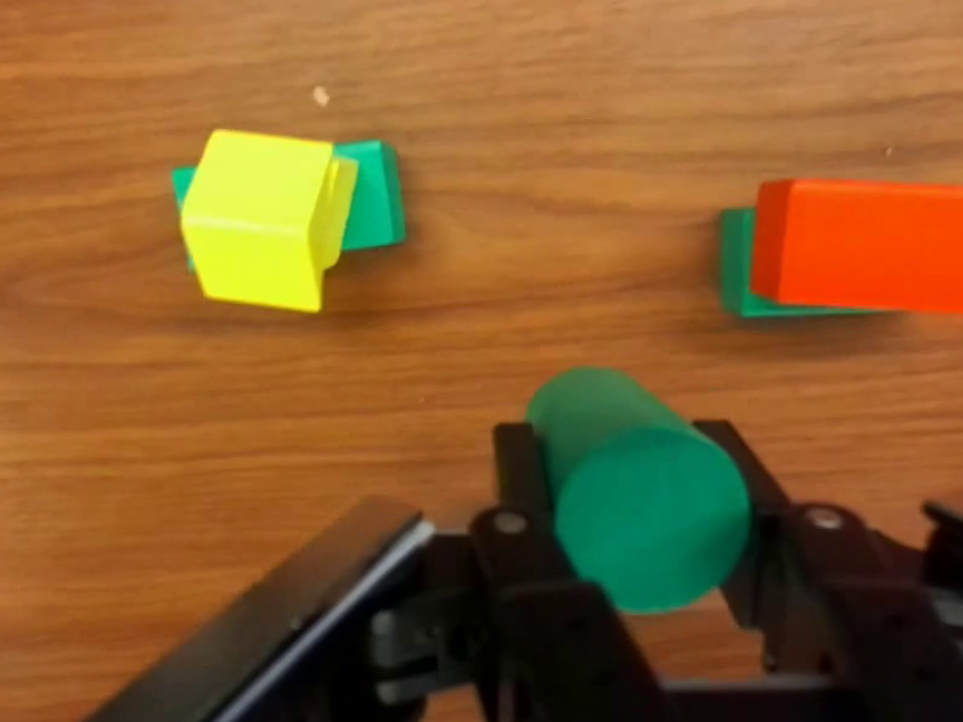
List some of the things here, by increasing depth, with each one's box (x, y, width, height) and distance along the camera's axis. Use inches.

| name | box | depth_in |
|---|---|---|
| yellow block | [181, 130, 176, 182] | 8.0 |
| green block | [334, 141, 72, 111] | 9.9 |
| green block | [720, 208, 149, 110] | 10.0 |

